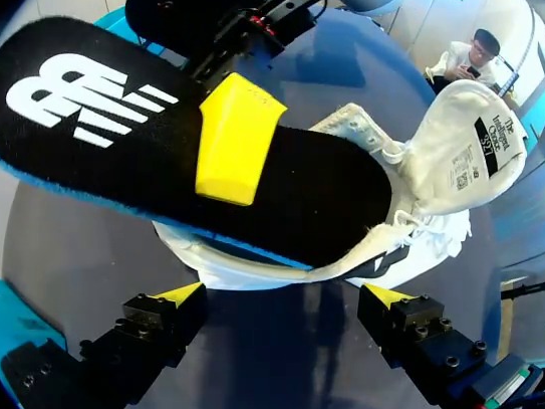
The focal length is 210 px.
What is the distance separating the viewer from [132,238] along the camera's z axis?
0.19 metres

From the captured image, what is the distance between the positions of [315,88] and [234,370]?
0.37 m

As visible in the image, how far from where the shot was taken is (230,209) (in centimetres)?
6.8

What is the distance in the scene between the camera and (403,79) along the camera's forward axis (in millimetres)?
342

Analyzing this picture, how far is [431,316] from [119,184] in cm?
11.4

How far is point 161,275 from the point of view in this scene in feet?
0.58

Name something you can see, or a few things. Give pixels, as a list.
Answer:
- shoe (417, 176)

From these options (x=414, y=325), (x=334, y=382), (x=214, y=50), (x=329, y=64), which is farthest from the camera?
(x=329, y=64)

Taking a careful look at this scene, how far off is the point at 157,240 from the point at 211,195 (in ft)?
0.54

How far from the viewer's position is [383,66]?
355mm

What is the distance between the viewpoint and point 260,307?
0.17 meters

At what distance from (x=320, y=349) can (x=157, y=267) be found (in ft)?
0.56

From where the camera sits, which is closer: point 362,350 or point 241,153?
point 241,153

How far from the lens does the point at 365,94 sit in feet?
0.97

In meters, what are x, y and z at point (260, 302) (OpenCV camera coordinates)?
(-0.011, 0.087, 0.173)

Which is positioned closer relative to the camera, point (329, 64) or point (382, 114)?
point (382, 114)

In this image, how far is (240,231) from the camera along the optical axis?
0.07 metres

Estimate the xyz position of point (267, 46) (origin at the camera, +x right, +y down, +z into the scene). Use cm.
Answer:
(-0.4, -7.9, 8.6)
